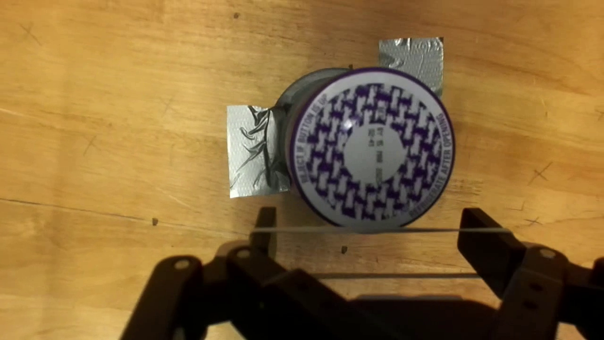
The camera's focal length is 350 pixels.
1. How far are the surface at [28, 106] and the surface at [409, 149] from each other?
28.0 cm
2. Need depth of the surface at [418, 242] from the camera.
28.4 cm
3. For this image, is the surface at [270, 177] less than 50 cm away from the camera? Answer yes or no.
yes
